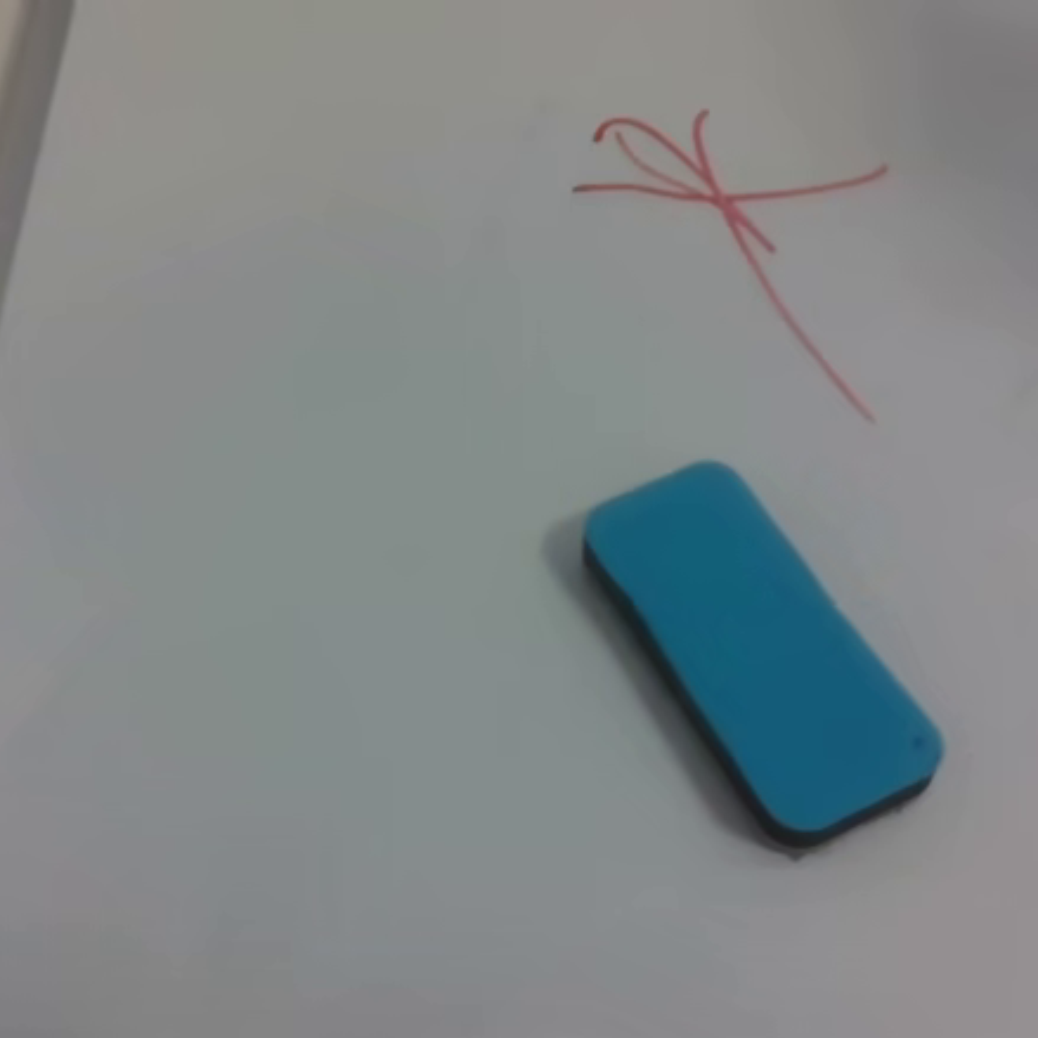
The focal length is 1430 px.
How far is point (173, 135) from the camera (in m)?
0.474
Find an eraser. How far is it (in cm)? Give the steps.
Pixel: (764, 646)
Opposite edges: (650, 482), (872, 811)
Apparent span = sqrt((872 - 650)^2 + (811 - 482)^2) = 397 px
Real span: about 10.4 cm
Depth = focal length * real span / apparent span = 1430 * 10.4 / 397 = 37.5 cm
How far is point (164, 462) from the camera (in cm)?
42.3
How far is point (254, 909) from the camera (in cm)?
36.2
